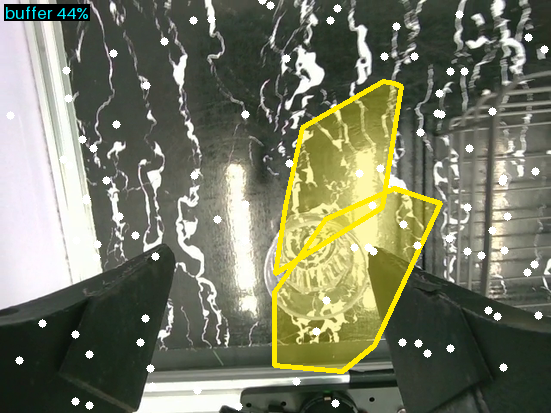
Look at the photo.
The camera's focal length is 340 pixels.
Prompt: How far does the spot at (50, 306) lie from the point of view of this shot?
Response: Around 77 mm.

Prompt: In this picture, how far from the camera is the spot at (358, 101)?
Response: Around 327 mm.

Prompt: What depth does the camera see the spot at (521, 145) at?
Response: Around 331 mm.

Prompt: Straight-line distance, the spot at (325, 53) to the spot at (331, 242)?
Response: Around 187 mm.

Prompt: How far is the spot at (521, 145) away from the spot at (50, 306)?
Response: Around 400 mm.

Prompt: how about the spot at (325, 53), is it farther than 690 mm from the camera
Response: Nope.

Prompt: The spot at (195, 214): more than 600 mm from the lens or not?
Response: Nope.

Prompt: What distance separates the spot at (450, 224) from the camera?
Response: Around 348 mm.

